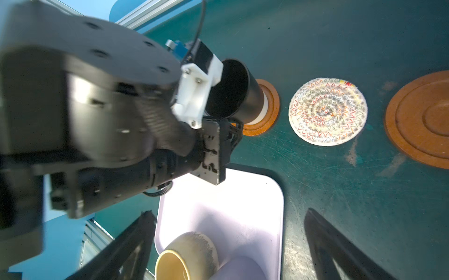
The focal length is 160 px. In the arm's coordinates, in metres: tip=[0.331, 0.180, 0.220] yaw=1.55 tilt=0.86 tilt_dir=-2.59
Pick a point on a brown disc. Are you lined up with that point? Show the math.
Brown disc: pixel (273, 106)
Spot straight below the gripper: (289, 185)
Offset right in the image ≈ -0.015 m
Offset up in the image ≈ 0.132 m
Image right, in the arm's axes = (cos(yaw), sin(yaw)) = (cos(1.55), sin(1.55)) = (0.021, 1.000)
Image up, in the arm's axes = (-sin(yaw), cos(yaw)) = (-1.000, 0.021)
Move = offset right × image right + offset up × image up = -0.015 × (0.021, 1.000) + 0.132 × (-1.000, 0.021) = (-0.132, -0.012) m
Goal = tip + move = (0.331, 0.180) + (-0.132, -0.012) = (0.199, 0.168) m
Length of the move = √((-0.132)² + (-0.012)²) = 0.133 m
Lined up (within 0.02 m)? 0.133 ≥ 0.02, so no
